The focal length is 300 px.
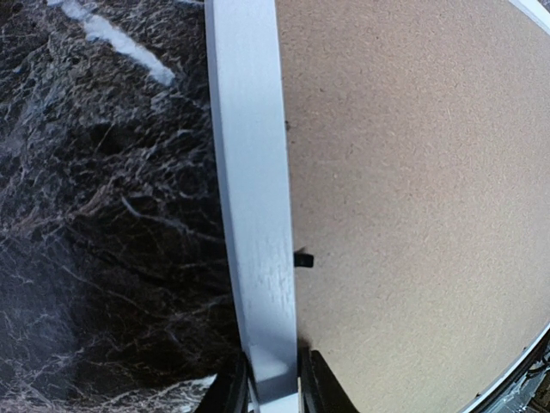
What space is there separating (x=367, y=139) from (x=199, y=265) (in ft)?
0.205

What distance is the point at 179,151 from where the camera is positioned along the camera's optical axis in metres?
0.075

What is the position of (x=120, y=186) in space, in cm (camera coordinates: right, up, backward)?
(-3.9, 0.6, -7.2)

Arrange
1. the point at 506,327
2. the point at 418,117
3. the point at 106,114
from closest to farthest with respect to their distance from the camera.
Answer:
the point at 106,114, the point at 418,117, the point at 506,327

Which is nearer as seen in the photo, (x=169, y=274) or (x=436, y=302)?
(x=169, y=274)

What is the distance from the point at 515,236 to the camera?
0.133 m

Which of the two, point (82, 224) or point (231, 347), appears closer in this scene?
point (82, 224)

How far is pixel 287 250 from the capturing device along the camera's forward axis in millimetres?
76

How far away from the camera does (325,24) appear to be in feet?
0.239

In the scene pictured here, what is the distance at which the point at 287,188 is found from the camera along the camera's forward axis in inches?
2.82

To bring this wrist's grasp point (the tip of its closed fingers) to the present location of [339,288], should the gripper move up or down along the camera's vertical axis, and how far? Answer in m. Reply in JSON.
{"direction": "up", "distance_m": 0.028}

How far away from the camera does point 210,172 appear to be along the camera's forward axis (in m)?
0.079

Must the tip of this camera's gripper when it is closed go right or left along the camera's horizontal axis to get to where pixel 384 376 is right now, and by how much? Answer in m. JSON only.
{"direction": "right", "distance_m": 0.052}

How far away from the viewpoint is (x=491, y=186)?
11.2 cm

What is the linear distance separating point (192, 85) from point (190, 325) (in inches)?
2.84

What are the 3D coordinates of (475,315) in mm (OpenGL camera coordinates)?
(121, -62, -134)

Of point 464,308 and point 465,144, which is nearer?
point 465,144

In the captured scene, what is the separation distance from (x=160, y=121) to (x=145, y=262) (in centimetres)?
3.9

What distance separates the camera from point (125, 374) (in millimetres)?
84

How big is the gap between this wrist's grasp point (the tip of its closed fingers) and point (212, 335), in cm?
2.4

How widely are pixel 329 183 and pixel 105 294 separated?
74mm

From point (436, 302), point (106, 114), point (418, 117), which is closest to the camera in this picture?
point (106, 114)

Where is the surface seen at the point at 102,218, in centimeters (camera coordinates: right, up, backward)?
(-4.5, -0.3, -7.2)

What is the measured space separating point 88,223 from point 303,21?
0.082 metres

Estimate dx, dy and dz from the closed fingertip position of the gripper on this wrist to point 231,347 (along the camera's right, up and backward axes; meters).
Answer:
(-0.015, 0.006, -0.002)

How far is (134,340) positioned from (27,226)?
0.048m

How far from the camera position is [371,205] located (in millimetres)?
90
